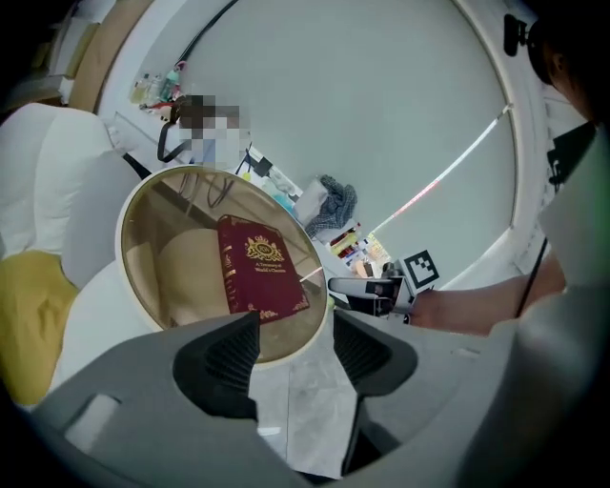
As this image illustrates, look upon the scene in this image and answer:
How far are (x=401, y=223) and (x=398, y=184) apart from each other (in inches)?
12.68

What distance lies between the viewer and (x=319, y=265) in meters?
0.59

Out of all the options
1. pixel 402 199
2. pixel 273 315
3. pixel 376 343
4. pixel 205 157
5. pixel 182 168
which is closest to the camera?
pixel 376 343

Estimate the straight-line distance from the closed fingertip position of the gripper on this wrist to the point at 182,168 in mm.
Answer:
484

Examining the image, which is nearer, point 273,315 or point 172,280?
point 273,315

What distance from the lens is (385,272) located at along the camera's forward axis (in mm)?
259

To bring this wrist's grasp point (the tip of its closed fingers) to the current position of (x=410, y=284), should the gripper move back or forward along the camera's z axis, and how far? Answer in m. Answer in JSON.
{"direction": "forward", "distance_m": 0.078}

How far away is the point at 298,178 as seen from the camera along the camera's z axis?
0.81 meters

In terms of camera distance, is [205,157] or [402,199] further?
[402,199]

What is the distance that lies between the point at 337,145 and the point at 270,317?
2.802 feet

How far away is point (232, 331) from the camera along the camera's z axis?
0.07m

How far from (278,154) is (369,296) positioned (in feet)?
2.72

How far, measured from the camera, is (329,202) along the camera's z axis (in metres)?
0.76

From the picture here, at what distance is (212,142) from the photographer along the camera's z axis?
502 millimetres

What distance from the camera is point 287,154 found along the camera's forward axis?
740 mm

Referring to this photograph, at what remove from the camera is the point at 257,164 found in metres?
0.78

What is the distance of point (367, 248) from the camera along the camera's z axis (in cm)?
96.8

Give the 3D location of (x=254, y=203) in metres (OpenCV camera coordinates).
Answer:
(-0.239, -0.186, 0.658)

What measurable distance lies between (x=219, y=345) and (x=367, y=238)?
1084mm

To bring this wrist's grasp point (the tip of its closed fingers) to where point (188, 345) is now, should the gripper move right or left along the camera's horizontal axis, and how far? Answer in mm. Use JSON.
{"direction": "left", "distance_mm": 68}

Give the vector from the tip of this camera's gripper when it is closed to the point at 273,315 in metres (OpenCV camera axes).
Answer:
(-0.062, 0.071, 0.117)

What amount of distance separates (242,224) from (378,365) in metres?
0.32

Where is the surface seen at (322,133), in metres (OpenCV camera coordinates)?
(0.096, -0.587, 0.670)

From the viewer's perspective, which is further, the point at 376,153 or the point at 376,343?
the point at 376,153

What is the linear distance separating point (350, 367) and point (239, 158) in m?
0.77

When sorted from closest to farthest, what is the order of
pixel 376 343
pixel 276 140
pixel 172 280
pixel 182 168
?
pixel 376 343 < pixel 182 168 < pixel 172 280 < pixel 276 140

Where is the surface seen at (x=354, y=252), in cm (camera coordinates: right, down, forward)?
(33.6, 6.8, 95.4)
